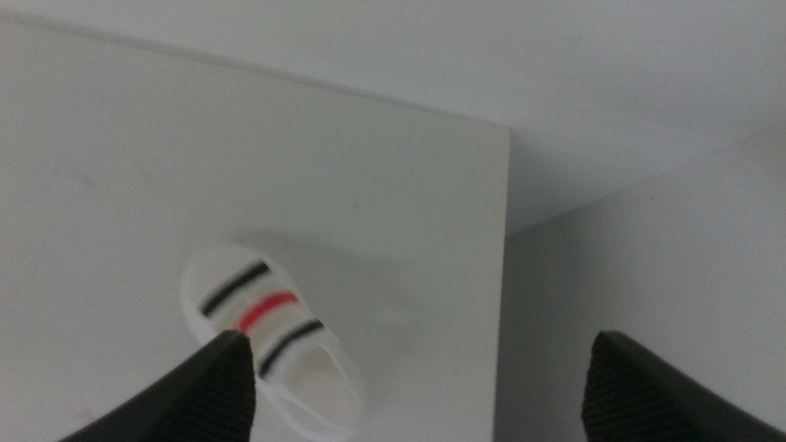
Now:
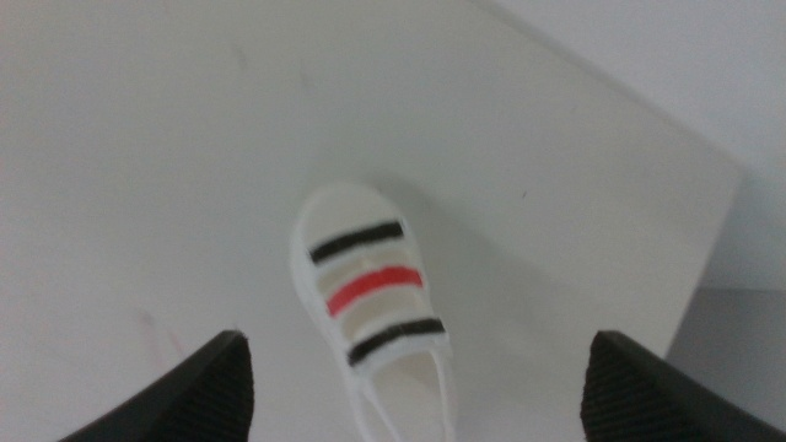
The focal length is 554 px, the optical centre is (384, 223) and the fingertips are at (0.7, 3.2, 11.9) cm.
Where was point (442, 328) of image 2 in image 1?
[321, 324]
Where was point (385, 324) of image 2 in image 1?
[277, 339]
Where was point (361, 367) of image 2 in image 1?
[270, 377]
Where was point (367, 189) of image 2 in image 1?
[231, 245]
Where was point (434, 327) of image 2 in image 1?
[314, 325]
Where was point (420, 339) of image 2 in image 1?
[307, 339]
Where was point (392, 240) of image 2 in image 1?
[262, 276]
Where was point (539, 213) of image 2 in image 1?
[373, 214]
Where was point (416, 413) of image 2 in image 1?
[330, 396]
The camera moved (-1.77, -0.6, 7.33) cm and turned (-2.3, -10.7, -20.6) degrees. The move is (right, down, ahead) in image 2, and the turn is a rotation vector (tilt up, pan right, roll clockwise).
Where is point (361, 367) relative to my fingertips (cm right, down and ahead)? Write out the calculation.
In image 1: (270, 377)
Lens distortion: small
With the camera's turn undone = (270, 377) rotated by (2.3, 10.7, 20.6) degrees = (332, 320)
Parallax in y = 320 - 367 = -47 px
Pixels from centre = 320 - 223 = 97 px
Depth = (focal length × move down - pixels from centre × move ahead) / parallax = (554 × (-0.6) - 97 × 7.33) / (-47) = (-332.4 - 711.01) / (-47) = -1043.41 / (-47) = 22.2 cm
Right of the camera = (x - centre x) × depth / focal length = (361 - 384) × 22.2 / 554 = -0.9 cm
Down from the camera = (y - centre y) × depth / focal length = (367 - 223) × 22.2 / 554 = 5.8 cm
Offset = (right, down, depth) - fingertips = (-0.9, 5.8, 22.2) - (0.7, 3.2, 11.9) = (-1.6, 2.6, 10.3) cm
Would the fingertips close on that exact spot? no
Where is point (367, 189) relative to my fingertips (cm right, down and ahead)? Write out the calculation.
In image 1: (231, 245)
Lens distortion: small
With the camera's turn undone = (231, 245) rotated by (2.3, 10.7, 20.6) degrees = (342, 187)
Parallax in x = 342 - 367 = -25 px
Pixels from centre = 342 - 384 = -42 px
Depth = (focal length × move right - pixels from centre × move ahead) / parallax = (554 × (-1.77) - (-42) × 7.33) / (-25) = (-980.58 - (-307.86)) / (-25) = -672.72 / (-25) = 26.9 cm
Right of the camera = (x - centre x) × depth / focal length = (367 - 384) × 26.9 / 554 = -0.8 cm
Down from the camera = (y - centre y) × depth / focal length = (189 - 223) × 26.9 / 554 = -1.7 cm
Offset = (right, down, depth) - fingertips = (-0.8, -1.7, 26.9) - (0.7, 3.2, 11.9) = (-1.5, -4.9, 15.0) cm
Would the fingertips close on that exact spot? no
